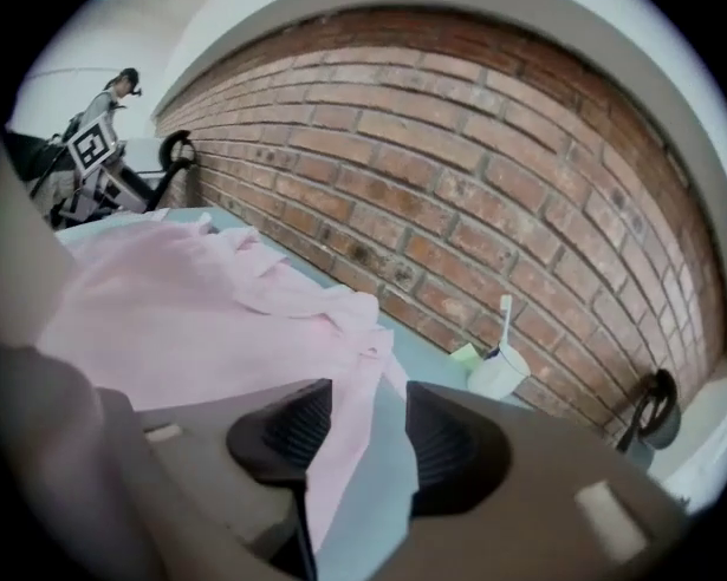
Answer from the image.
the spot at pixel (402, 285) to the mug near (501, 372) dist ... 0.22 meters.
estimated depth of the mug near (501, 372) ... 0.20 meters.
viewer distance to the spot at pixel (402, 285) ... 0.33 meters.
more distant: the spot at pixel (263, 214) or the spot at pixel (380, 174) ... The spot at pixel (263, 214).
nearer to lens (the spot at pixel (443, 182) / the spot at pixel (346, 256)) ... The spot at pixel (443, 182).
the spot at pixel (512, 187) distance to camera ... 0.21 meters.
the spot at pixel (488, 259) camera distance ... 0.26 meters.
